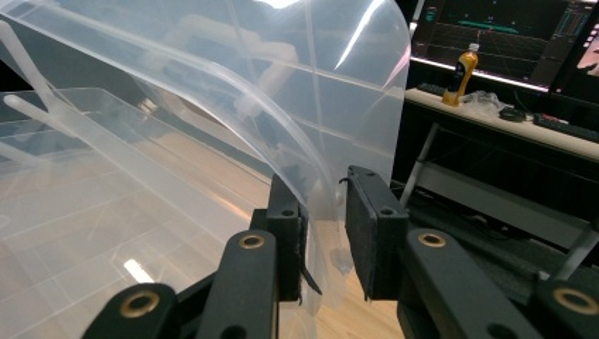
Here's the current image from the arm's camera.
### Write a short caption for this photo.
Gripper at a clear plastic box

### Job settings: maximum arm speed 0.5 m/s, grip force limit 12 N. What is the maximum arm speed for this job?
The maximum arm speed is 0.5 m/s.

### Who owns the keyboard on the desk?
Can't tell from the photo

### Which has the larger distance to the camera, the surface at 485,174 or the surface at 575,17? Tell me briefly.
The surface at 485,174 is farther.

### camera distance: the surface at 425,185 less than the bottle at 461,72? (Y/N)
N

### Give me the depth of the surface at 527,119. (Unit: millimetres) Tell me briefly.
1165 millimetres from the camera.

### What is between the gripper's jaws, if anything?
The edge of a clear plastic lid or panel

